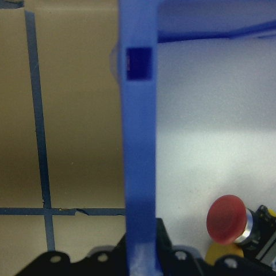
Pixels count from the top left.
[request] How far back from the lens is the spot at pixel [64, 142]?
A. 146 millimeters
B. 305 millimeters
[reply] B
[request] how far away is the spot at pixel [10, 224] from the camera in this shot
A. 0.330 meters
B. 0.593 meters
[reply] A
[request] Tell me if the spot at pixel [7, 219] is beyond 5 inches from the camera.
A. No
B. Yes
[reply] B
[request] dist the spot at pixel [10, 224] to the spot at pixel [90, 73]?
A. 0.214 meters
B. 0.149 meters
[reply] A
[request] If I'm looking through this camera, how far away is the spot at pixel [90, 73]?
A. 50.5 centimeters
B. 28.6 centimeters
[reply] B
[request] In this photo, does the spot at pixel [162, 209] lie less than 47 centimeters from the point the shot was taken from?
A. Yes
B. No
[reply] A
